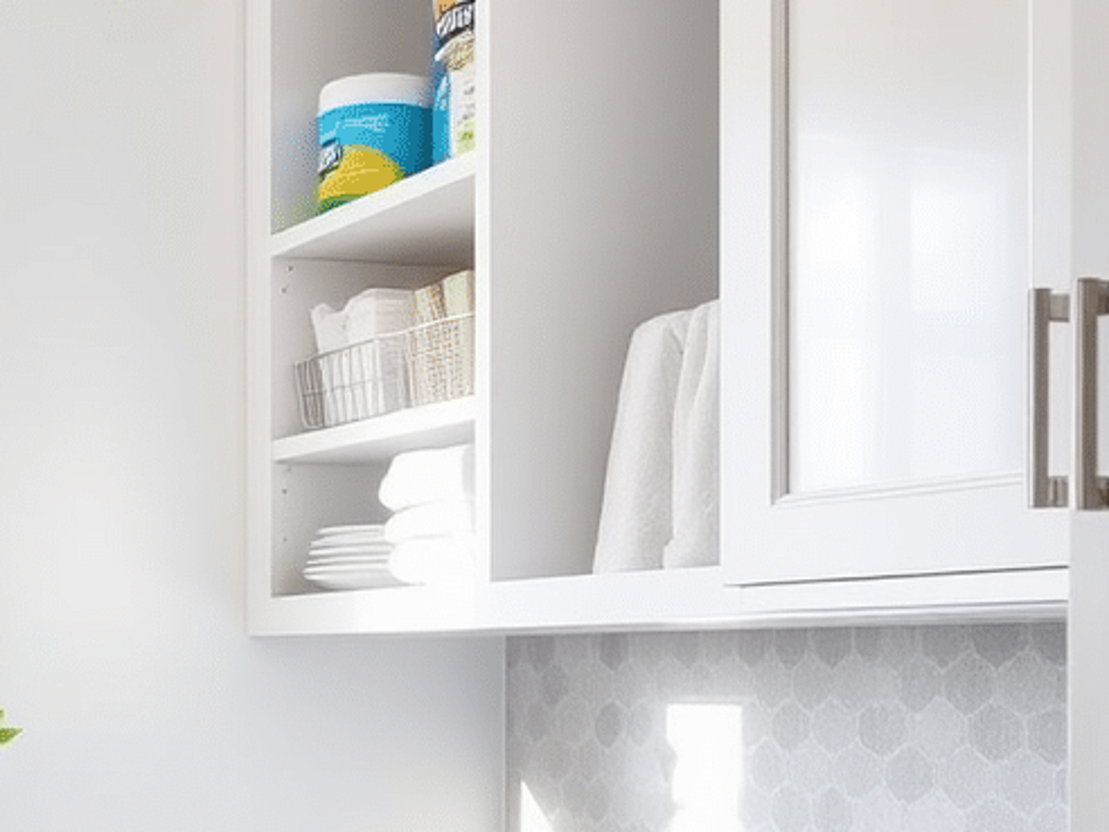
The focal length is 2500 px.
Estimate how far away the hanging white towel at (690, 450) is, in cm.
216.0
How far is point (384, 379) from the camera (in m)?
2.74
